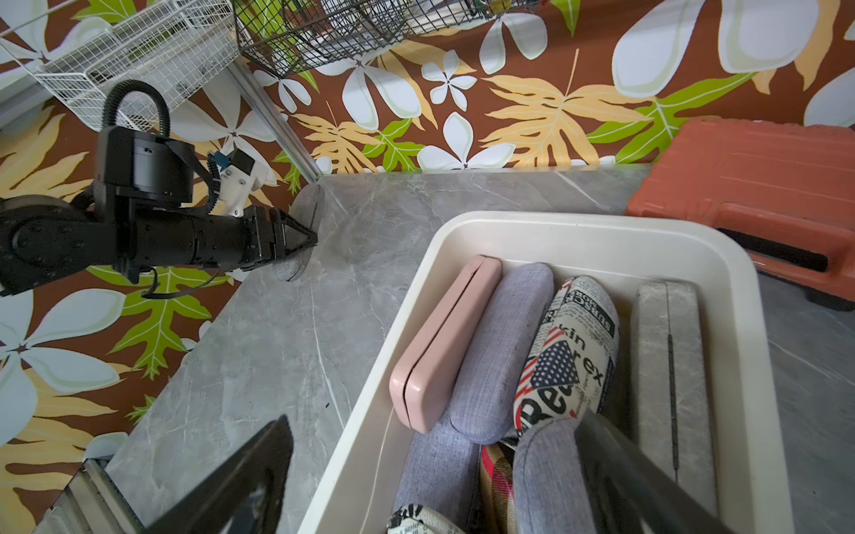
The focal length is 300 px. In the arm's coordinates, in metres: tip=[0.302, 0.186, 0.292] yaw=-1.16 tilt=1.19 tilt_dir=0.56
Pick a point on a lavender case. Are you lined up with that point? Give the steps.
Lavender case: pixel (551, 476)
Spot straight below the gripper: (503, 491)
Offset right in the picture ≈ 0.034 m
Offset up in the picture ≈ 0.000 m
Picture right, in the arm's axes = (cos(yaw), sin(yaw)) = (cos(-1.16), sin(-1.16)) = (0.399, -0.917)
Picture up, in the arm's axes = (-sin(yaw), cos(yaw)) = (0.917, 0.399)
Move = offset right × picture right + offset up × picture up = 0.034 × (0.399, -0.917) + 0.000 × (0.917, 0.399) = (0.014, -0.031) m
Goal = tip + move = (0.302, 0.186) + (0.014, -0.031) = (0.316, 0.155) m
Length of the move = √(0.014² + (-0.031)²) = 0.034 m
Lined up (within 0.02 m)? 0.034 ≥ 0.02, so no
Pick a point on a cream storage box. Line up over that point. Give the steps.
Cream storage box: pixel (555, 221)
Spot straight below the gripper: (503, 491)
Offset right in the picture ≈ 0.079 m
Offset up in the picture ≈ 0.171 m
Picture right, in the arm's axes = (cos(yaw), sin(yaw)) = (cos(-1.16), sin(-1.16)) = (0.399, -0.917)
Picture up, in the arm's axes = (-sin(yaw), cos(yaw)) = (0.917, 0.399)
Move = offset right × picture right + offset up × picture up = 0.079 × (0.399, -0.917) + 0.171 × (0.917, 0.399) = (0.188, -0.004) m
Goal = tip + move = (0.302, 0.186) + (0.188, -0.004) = (0.490, 0.182) m
Length of the move = √(0.188² + (-0.004)²) = 0.188 m
Already lined up (within 0.02 m)? 0.188 ≥ 0.02, so no
